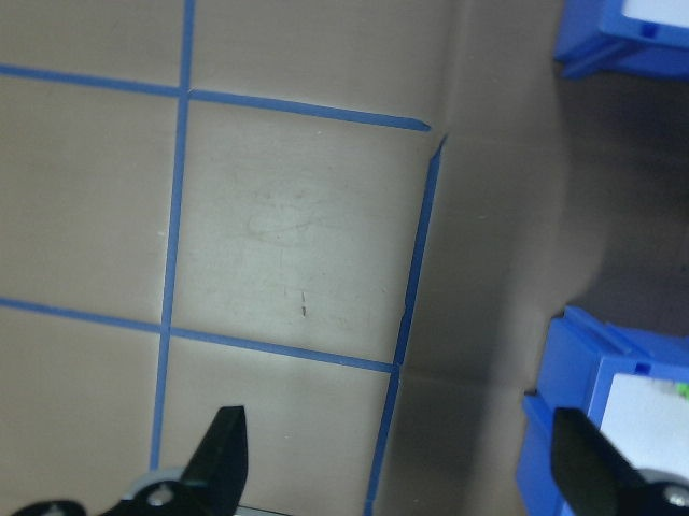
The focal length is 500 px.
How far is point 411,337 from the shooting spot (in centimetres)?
49.0

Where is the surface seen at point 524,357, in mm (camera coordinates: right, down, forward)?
(171, 96, 485)

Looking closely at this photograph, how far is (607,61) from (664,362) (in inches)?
9.02

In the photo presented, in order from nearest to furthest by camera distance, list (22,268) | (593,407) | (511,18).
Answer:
(593,407) → (511,18) → (22,268)

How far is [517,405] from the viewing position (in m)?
0.49

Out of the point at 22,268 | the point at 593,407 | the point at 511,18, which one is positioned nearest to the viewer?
the point at 593,407

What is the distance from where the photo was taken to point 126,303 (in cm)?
50.6

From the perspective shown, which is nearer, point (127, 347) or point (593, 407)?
point (593, 407)

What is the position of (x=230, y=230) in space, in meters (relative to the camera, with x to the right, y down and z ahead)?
(-0.115, -0.027, 0.483)

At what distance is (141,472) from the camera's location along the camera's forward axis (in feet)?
1.78

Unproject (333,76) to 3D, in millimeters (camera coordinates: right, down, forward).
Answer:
(-14, -165, 450)

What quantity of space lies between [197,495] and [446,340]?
1.322 feet

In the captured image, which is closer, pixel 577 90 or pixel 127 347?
pixel 577 90

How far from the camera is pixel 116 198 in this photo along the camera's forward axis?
48.6cm

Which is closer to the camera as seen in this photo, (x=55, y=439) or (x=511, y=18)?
(x=511, y=18)

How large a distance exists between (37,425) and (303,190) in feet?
1.28

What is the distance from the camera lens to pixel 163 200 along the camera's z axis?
1.584ft

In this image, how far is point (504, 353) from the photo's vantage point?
0.49m

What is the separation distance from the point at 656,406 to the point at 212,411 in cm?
43.2

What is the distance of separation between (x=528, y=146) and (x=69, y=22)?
43.5 cm

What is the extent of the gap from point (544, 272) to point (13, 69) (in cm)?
53.7

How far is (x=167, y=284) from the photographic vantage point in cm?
49.8

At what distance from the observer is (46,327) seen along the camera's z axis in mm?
517
